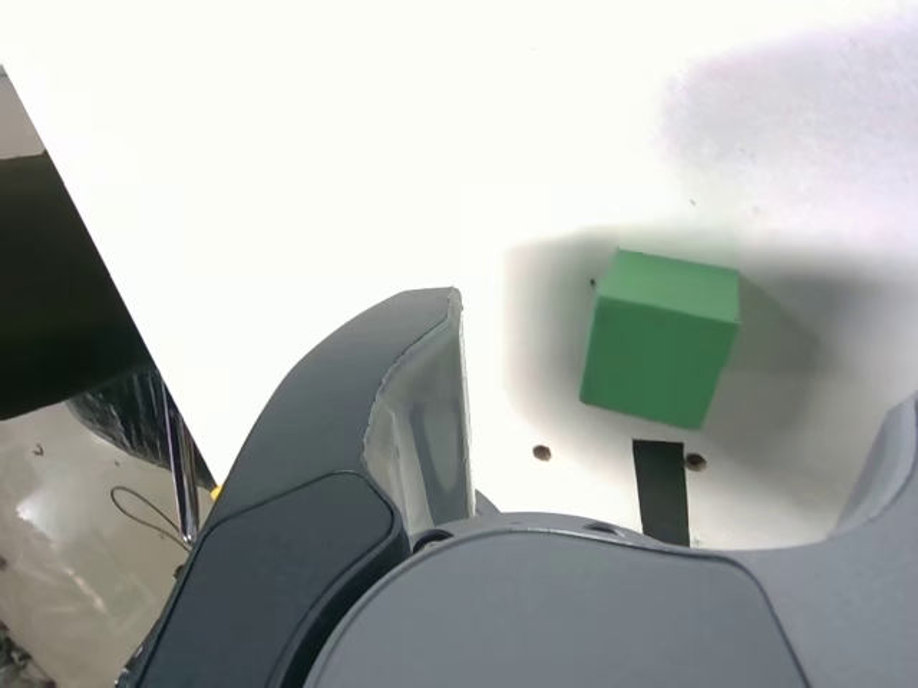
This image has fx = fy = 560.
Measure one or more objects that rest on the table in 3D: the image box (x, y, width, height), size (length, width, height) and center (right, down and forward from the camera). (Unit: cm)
- green cube: [581, 251, 159, 178], [3.9, 3.9, 4.1], [6.5, -0.4, 18.3] cm

